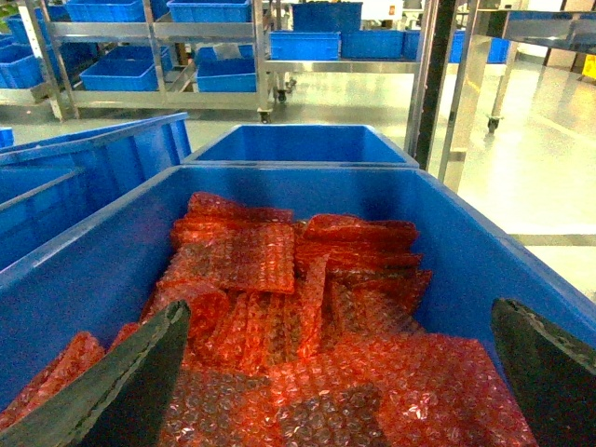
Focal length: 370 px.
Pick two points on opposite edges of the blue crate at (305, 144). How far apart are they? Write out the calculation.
True span ≈ 35.4 cm
Edges: (211, 143), (397, 146)
Apparent span = √((397 - 211)² + (146 - 143)²) = 186 px
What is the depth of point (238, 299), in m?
0.348
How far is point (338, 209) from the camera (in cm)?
54.5
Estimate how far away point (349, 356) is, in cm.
26.6
